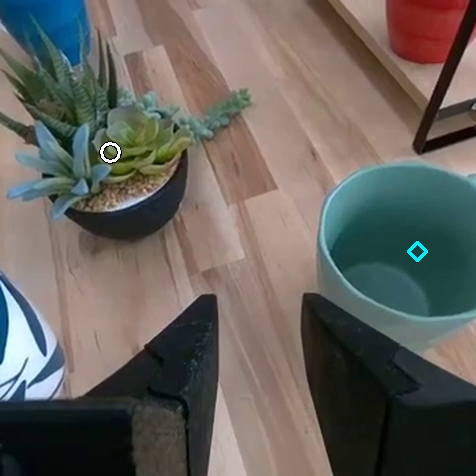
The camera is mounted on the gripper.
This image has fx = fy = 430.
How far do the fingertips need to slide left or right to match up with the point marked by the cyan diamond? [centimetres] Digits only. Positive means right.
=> 10.7
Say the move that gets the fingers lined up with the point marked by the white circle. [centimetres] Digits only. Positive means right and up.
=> -8.3, 1.1
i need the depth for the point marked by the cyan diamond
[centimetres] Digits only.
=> 26.1
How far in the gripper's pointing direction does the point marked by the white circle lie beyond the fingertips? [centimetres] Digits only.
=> 17.8
